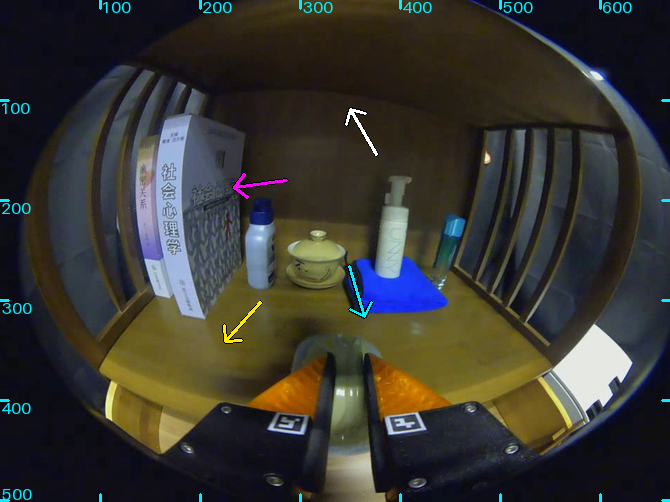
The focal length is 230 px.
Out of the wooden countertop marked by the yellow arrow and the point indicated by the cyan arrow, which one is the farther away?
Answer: The point indicated by the cyan arrow
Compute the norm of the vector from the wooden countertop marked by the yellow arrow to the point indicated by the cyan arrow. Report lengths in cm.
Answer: 16.7 cm
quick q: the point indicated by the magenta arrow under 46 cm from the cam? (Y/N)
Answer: Y
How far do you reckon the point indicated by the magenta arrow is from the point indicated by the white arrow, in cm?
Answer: 23.7 cm
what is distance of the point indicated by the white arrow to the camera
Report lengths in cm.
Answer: 31.2 cm
